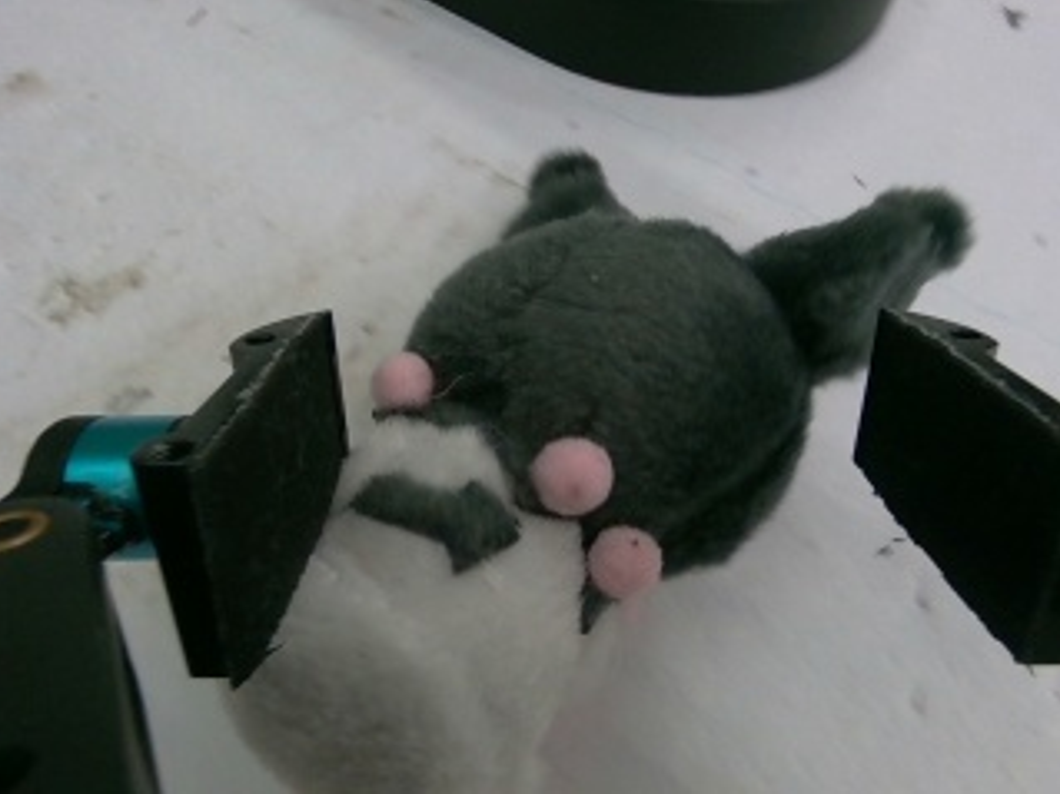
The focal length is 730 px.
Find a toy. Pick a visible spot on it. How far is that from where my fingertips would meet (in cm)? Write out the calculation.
Where the fingertips would meet: pixel (601, 436), depth ~ 11.2 cm
Toy: pixel (573, 466), depth ~ 9.6 cm
Ahead = object depth - fingertip depth = 9.6 - 11.2 = -1.6 cm
Right of the fingertips ~ -0.5 cm
Down from the fingertips ~ 0.3 cm
Straight-line distance = sqrt(ahead**2 + right**2 + down**2) = sqrt((-1.6)**2 + (-0.5)**2 + 0.3**2) = 1.7 cm
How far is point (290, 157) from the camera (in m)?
0.185
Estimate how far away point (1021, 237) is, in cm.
18.8
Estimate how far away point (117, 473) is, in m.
0.079
